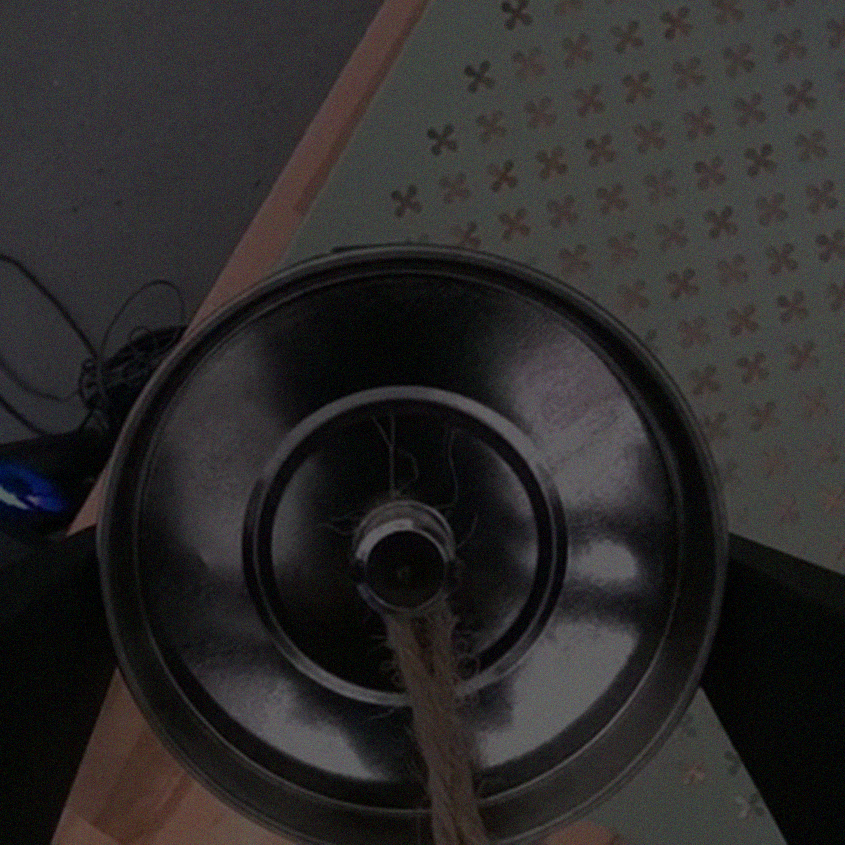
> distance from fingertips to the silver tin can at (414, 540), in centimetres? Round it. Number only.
2
